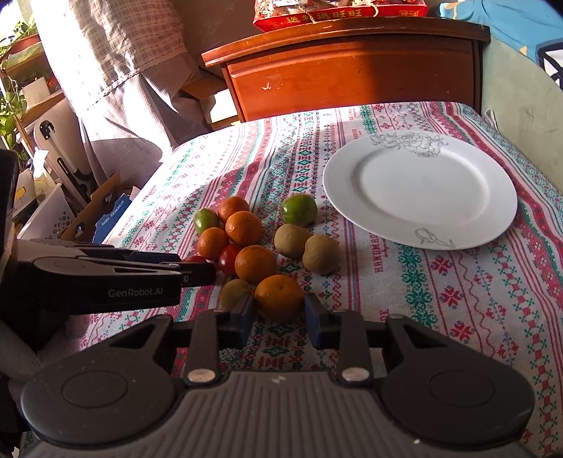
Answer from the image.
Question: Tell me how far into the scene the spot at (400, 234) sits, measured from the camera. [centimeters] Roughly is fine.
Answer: From the viewpoint of this photo, the spot at (400, 234) is 18 cm away.

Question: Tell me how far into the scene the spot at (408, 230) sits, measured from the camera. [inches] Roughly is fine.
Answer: The camera sees the spot at (408, 230) at a depth of 7 in.

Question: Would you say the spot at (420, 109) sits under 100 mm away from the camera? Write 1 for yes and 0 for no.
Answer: 0

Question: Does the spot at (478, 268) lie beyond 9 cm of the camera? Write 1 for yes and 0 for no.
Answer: 1

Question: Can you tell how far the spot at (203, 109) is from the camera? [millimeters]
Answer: Along the camera's viewing axis, the spot at (203, 109) is 578 mm out.

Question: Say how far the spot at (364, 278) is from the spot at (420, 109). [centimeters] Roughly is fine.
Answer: Straight-line distance, the spot at (364, 278) to the spot at (420, 109): 33 cm.

